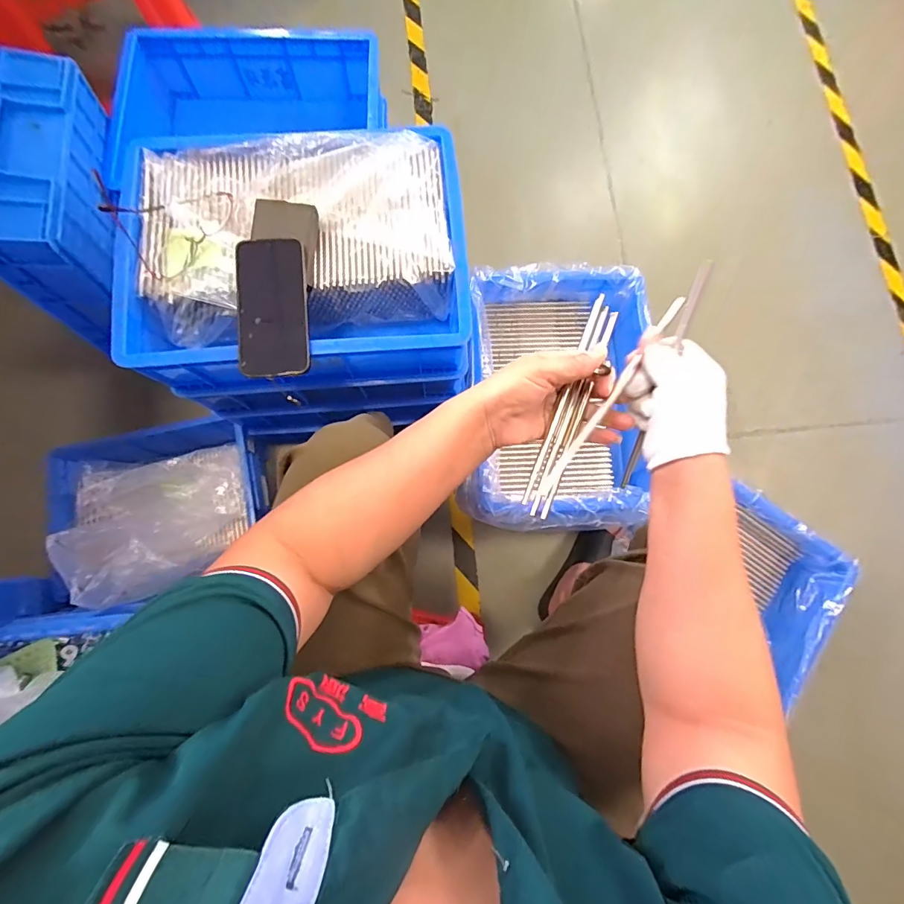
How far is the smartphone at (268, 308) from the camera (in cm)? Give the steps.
Edge pixels: (270, 239), (273, 378)
True size parallel to the image plane ≈ 15.8 cm
Apparent size = √((273 − 270)² + (378 − 239)²) = 139 px
Focal length ≈ 430 px
Distance = focal length × true size ÷ apparent size = 430 × 15.8 ÷ 139 = 48.9 cm
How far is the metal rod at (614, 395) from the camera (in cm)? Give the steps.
Edge pixels: (679, 298), (537, 502)
True size parallel to the image plane ≈ 22.1 cm
Apparent size = √((679 − 537)² + (502 − 298)²) = 249 px
Distance = focal length × true size ÷ apparent size = 430 × 22.1 ÷ 249 = 38.2 cm
